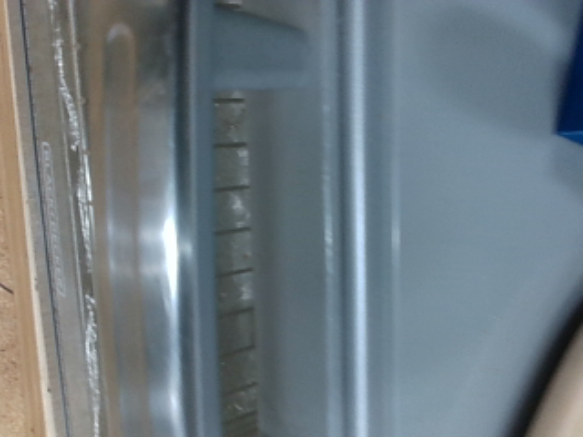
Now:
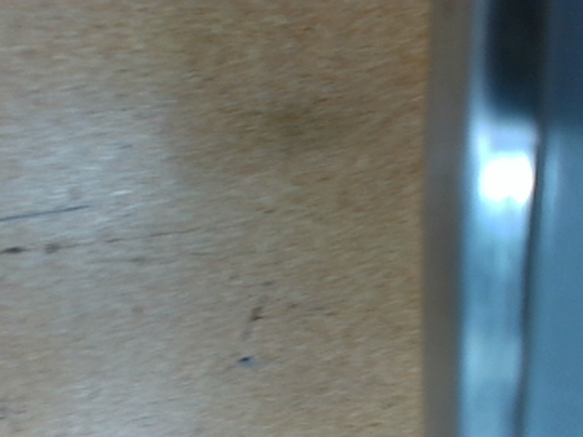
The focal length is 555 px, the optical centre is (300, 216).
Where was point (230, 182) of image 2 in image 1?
out of view
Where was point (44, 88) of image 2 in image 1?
out of view
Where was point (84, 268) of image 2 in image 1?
out of view
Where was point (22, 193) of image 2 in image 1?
out of view
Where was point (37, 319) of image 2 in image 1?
out of view
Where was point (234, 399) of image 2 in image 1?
out of view
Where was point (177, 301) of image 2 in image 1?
out of view
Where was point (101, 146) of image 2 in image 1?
out of view
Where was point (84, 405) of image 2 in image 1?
out of view
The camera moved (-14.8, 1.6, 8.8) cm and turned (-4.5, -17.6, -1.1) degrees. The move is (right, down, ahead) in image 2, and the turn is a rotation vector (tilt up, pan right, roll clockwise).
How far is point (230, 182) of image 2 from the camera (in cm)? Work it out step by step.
In image 1: out of view, so can't triangulate
Depth by eye ~ 22.0 cm
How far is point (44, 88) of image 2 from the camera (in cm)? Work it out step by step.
In image 1: out of view, so can't triangulate
Depth by eye ~ 19.2 cm
